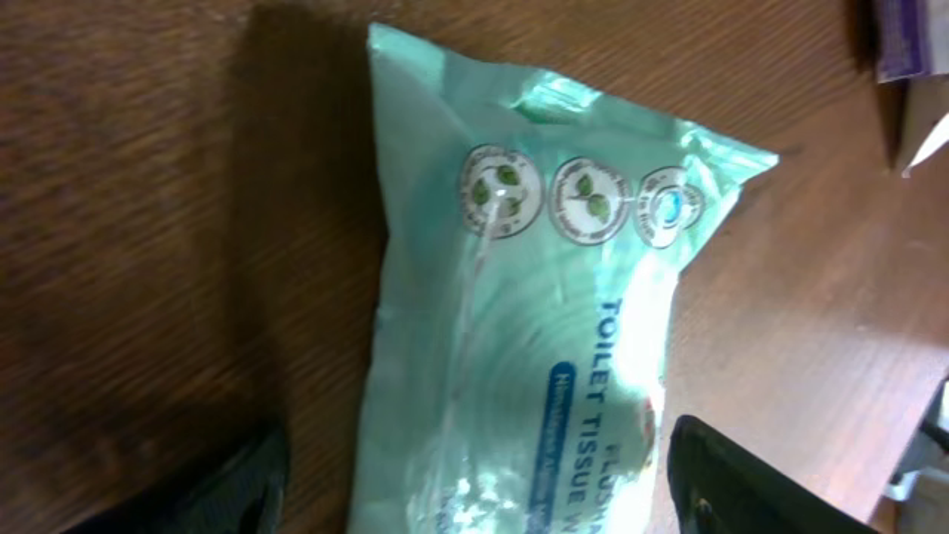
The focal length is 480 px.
- left-right and up-down from the gripper's centerline to the mint-green plastic pouch: Right 14 millimeters and up 51 millimeters
